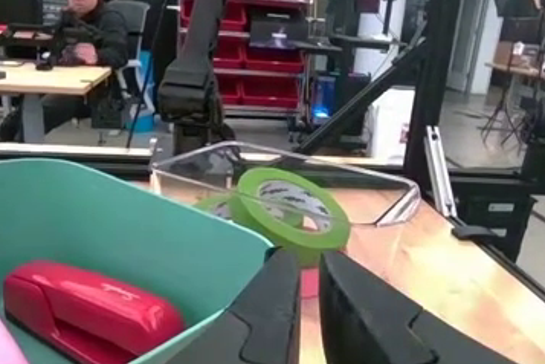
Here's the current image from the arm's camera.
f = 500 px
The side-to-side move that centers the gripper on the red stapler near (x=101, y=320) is 0.121 m left.
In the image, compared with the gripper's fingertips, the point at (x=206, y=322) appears lower.
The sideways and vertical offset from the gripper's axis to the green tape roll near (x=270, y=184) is 0.007 m left and 0.116 m down.
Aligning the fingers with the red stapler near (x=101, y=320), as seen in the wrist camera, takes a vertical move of 0.139 m down.
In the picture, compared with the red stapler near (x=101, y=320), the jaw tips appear higher.
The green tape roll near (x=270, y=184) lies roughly 0.404 m from the fingertips.
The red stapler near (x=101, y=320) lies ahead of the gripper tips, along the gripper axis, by 0.181 m.
